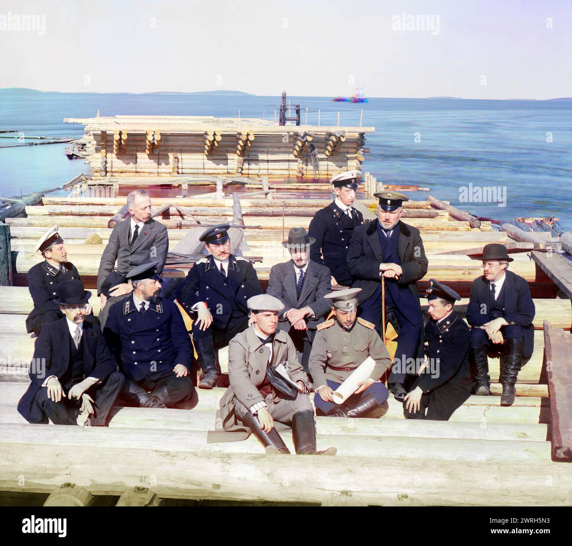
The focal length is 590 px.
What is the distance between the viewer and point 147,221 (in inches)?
292

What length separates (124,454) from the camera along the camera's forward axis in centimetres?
503

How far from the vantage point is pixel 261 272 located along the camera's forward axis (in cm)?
898

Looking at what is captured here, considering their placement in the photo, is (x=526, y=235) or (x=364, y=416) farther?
(x=526, y=235)

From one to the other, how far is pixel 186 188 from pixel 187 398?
17.8 m

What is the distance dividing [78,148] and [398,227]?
73.4 m

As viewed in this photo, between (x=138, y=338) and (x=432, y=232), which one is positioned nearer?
(x=138, y=338)

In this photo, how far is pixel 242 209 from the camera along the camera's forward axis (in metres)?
15.8

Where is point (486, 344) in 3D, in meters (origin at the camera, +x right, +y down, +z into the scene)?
(2.24, 0.80, 6.62)

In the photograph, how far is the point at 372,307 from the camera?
7055 mm

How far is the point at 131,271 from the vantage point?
6305 millimetres

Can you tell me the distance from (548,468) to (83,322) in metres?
4.47

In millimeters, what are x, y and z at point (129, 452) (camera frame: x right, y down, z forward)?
(-1330, 1522, 5043)

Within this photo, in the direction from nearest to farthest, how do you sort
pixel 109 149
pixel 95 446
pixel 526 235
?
pixel 95 446
pixel 526 235
pixel 109 149

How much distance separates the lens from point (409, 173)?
238 ft

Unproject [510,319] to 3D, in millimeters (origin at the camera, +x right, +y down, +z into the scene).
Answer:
(2535, 526, 6715)

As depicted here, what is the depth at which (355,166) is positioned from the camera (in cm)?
2956

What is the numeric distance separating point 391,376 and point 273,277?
1747 millimetres

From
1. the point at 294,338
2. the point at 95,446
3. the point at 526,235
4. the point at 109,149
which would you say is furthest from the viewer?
the point at 109,149

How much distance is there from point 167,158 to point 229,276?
21.6 metres

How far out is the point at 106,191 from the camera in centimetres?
2416

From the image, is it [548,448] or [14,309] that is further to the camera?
[14,309]

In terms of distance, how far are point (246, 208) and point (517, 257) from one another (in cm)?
774
